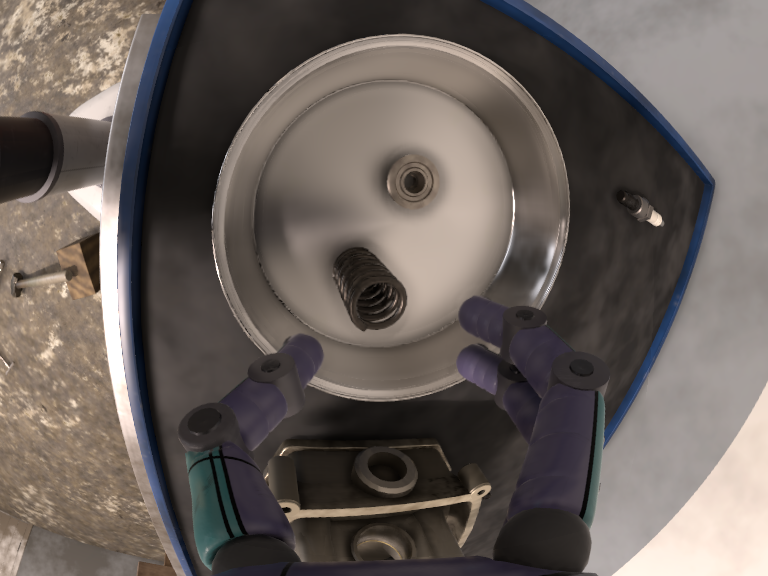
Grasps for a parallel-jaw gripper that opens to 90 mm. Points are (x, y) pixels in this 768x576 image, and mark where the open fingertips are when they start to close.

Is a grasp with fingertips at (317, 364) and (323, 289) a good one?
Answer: No

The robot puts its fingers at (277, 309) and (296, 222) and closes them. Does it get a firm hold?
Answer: No

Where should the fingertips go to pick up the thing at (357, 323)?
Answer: [[316, 304], [404, 247]]

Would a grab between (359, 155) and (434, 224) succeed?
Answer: Yes

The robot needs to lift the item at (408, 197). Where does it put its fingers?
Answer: [[361, 172], [451, 182]]

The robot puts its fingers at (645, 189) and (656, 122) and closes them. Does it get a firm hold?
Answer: No

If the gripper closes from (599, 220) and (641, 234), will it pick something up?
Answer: No

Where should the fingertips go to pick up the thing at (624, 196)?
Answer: [[621, 228], [633, 178]]

